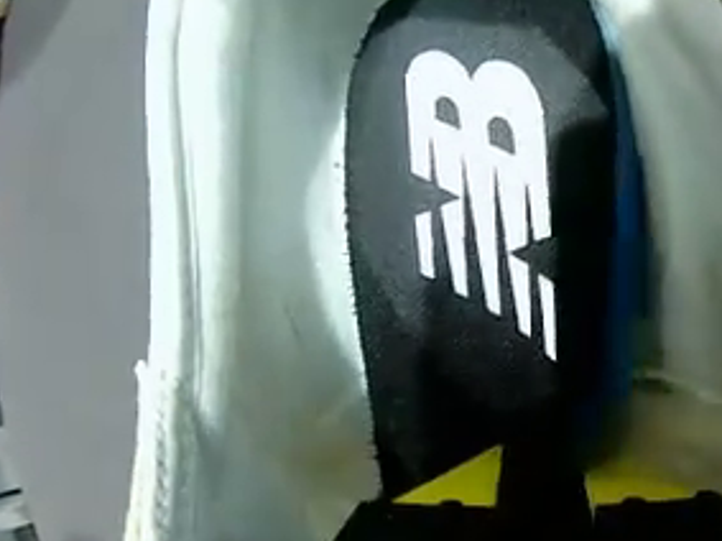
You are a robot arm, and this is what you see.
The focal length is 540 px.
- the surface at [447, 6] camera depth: 104 mm.
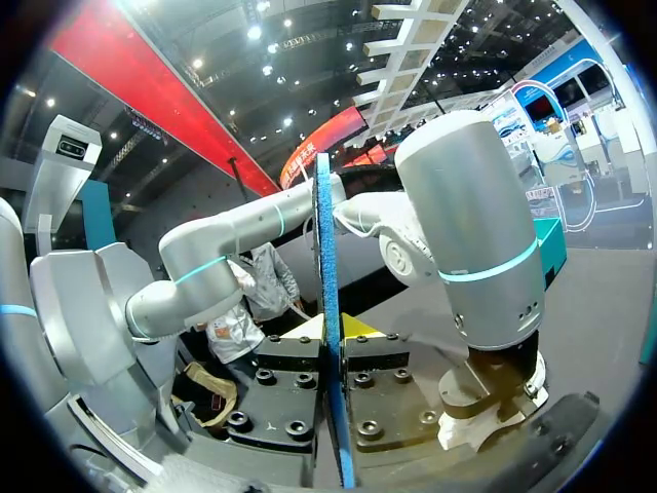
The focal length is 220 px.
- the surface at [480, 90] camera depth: 5547 mm.
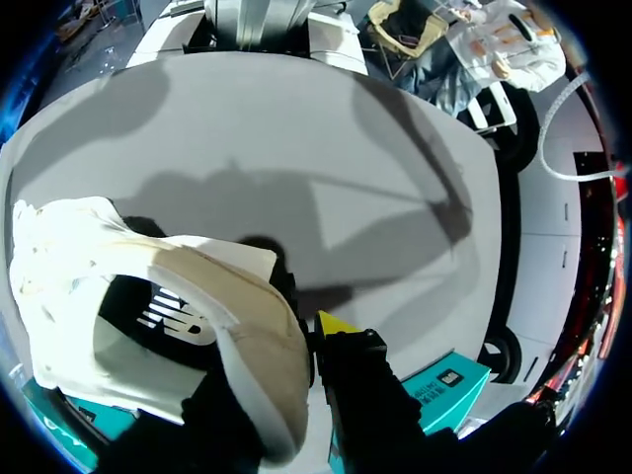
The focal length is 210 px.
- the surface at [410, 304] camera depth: 331 mm.
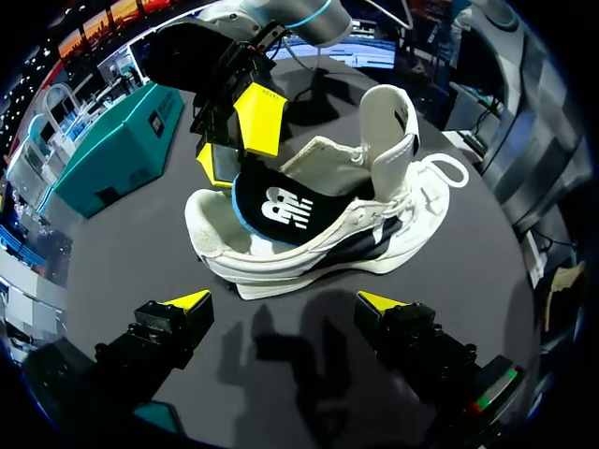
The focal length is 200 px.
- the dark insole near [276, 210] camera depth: 137 mm.
